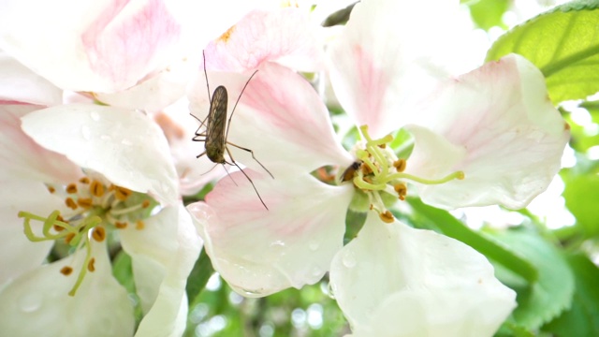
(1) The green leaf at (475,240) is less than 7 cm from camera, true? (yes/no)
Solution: No.
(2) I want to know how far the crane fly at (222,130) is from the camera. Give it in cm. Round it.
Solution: 11
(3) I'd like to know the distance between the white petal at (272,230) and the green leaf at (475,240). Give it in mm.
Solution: 40
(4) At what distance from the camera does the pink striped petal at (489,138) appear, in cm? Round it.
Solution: 11
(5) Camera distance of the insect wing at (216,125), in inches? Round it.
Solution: 4
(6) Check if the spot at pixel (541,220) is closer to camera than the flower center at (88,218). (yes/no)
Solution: No.
